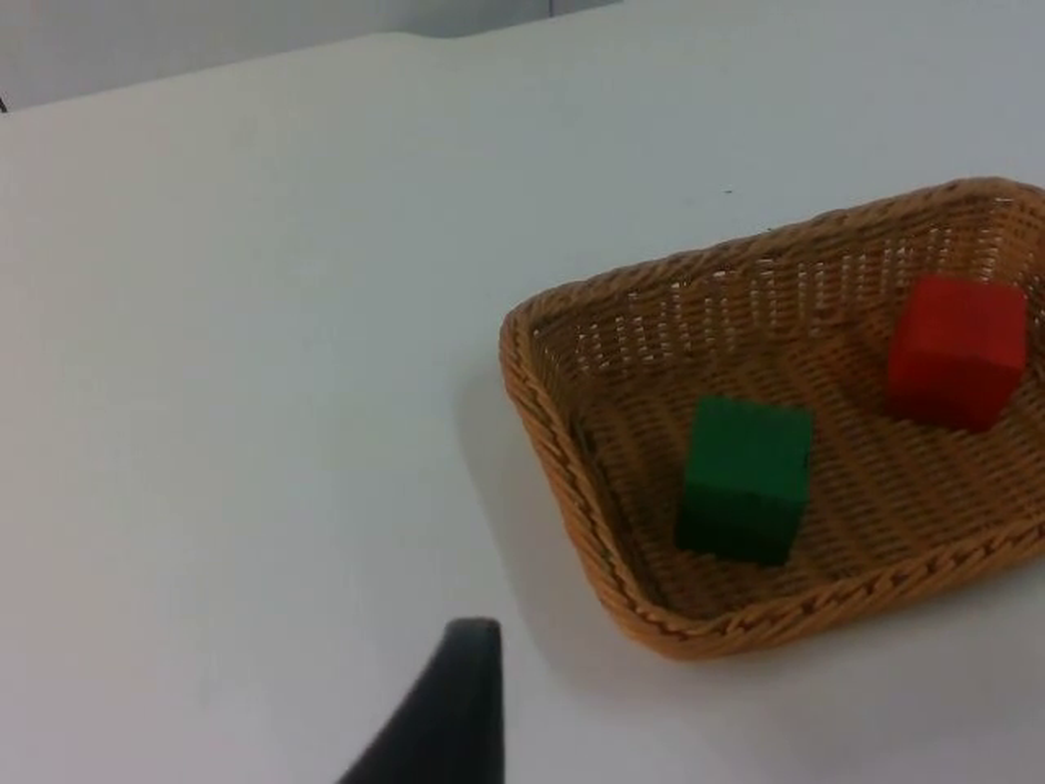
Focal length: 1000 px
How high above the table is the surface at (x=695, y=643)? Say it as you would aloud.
six centimetres
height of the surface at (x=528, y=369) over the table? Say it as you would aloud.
six centimetres
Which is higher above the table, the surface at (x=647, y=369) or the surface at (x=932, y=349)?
the surface at (x=932, y=349)
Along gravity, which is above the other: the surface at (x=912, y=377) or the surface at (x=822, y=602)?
the surface at (x=822, y=602)
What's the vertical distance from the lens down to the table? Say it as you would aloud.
thirty-nine centimetres
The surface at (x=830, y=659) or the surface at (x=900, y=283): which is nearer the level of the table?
the surface at (x=830, y=659)
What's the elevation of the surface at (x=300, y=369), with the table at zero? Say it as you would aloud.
zero centimetres
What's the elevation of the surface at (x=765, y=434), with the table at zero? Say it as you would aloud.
six centimetres
